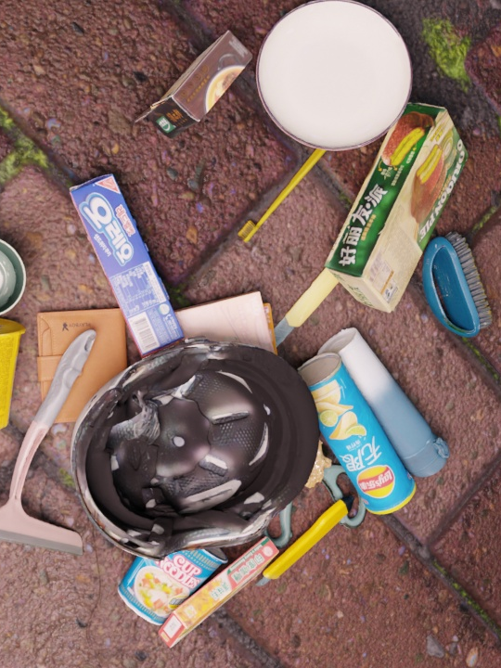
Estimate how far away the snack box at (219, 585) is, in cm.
101.4
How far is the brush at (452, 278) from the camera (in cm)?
113.6
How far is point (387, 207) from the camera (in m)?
1.041
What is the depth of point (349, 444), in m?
1.029
